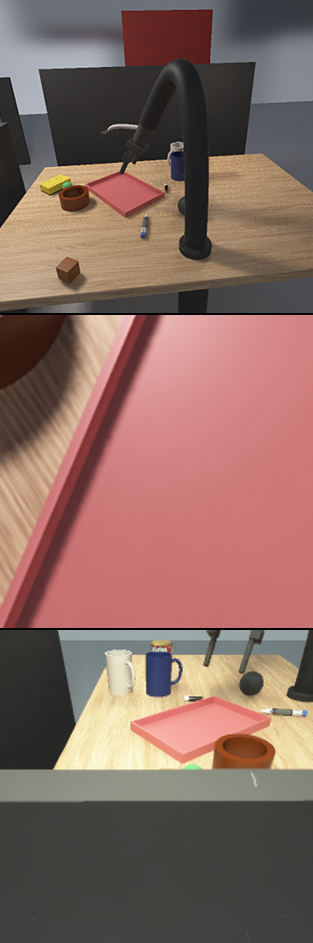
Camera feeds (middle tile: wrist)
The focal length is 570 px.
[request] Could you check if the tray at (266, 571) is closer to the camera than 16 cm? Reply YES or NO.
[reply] NO
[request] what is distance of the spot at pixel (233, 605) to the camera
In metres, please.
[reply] ~0.230 m
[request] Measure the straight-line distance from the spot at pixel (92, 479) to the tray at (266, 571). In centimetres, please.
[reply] ~8.2 cm
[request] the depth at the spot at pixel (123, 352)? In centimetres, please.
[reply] ~23.4 cm
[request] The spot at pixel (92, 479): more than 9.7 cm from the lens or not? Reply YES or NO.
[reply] YES
